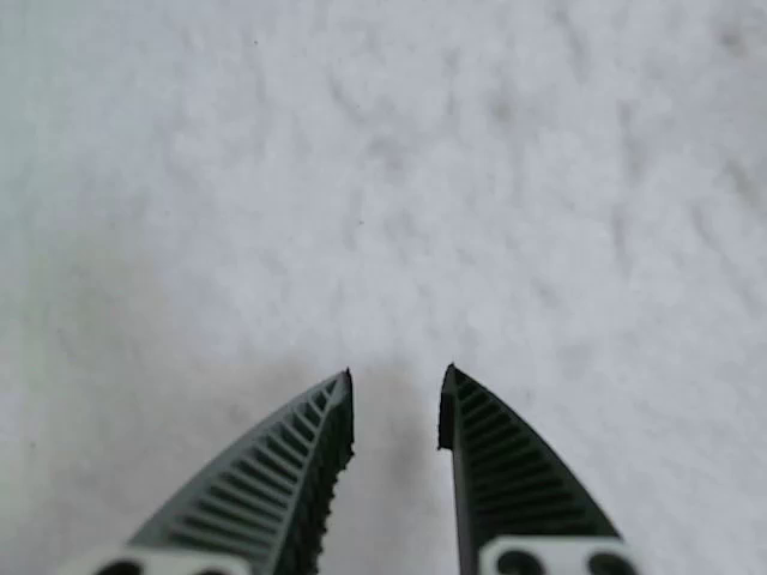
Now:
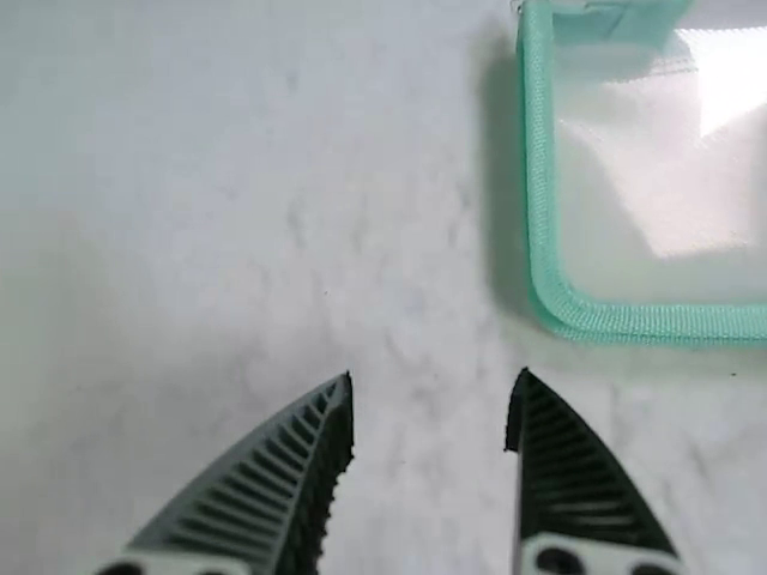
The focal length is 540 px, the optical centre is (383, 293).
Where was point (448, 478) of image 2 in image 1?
[426, 251]
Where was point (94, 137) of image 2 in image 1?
out of view
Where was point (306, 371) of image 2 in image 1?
[245, 149]
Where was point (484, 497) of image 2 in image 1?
[472, 268]
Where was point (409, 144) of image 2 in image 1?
out of view
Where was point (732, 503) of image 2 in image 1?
out of view
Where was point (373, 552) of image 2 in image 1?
[338, 346]
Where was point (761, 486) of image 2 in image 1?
out of view
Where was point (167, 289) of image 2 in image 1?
[78, 77]
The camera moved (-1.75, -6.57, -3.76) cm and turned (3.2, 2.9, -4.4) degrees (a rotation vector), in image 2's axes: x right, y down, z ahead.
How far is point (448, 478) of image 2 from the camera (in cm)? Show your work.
Match in image 1: (426, 251)
Lens distortion: small
Without the rotation = (426, 251) rotated by (-3.2, -2.9, 4.4) degrees = (400, 284)
Shift in y = 284 - 478 = -194 px
Pixels from centre = 284 - 293 = -9 px
Depth = (focal length × move down - pixels from centre × move ahead) / shift = (540 × (-6.57) - (-9) × (-3.76)) / (-194) = (-3547.8 - 33.84) / (-194) = -3581.64 / (-194) = 18.5 cm
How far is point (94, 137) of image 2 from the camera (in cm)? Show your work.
Match in image 1: out of view, so can't triangulate
Depth by eye ≈ 22.9 cm
